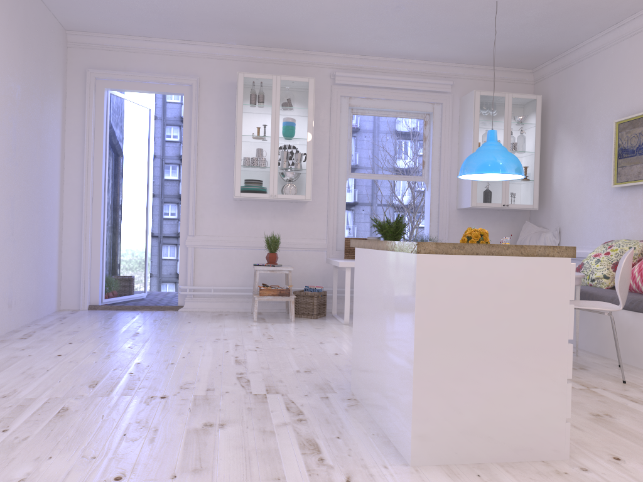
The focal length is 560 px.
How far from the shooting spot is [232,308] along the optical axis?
616cm

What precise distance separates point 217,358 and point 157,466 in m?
1.80

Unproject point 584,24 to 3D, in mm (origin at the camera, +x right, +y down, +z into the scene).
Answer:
(2476, -2044, 5247)

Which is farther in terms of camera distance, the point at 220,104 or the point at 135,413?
the point at 220,104

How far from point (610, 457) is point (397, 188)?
26.0 feet

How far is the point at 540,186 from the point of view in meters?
6.56

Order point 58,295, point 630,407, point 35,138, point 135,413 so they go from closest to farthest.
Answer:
1. point 135,413
2. point 630,407
3. point 35,138
4. point 58,295

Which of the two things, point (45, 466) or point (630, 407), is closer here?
point (45, 466)

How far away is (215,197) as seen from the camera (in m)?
6.15

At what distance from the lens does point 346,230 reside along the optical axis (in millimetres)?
9809

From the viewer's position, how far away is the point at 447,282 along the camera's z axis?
2105mm

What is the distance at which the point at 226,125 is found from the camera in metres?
6.16

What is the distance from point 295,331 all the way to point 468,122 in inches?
125

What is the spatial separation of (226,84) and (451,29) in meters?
2.44

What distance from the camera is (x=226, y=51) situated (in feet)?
20.1

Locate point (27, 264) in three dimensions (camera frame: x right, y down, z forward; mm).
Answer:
(-2589, 208, 4911)

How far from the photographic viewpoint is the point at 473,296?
2123 millimetres

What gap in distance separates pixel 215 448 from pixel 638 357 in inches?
124

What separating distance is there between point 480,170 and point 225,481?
345 centimetres

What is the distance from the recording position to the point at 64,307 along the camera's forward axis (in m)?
5.91

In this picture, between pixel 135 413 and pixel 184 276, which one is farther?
pixel 184 276

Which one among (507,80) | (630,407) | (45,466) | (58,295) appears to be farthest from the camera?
(507,80)

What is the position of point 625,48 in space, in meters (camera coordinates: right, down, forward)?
(2.84, -1.80, 5.20)
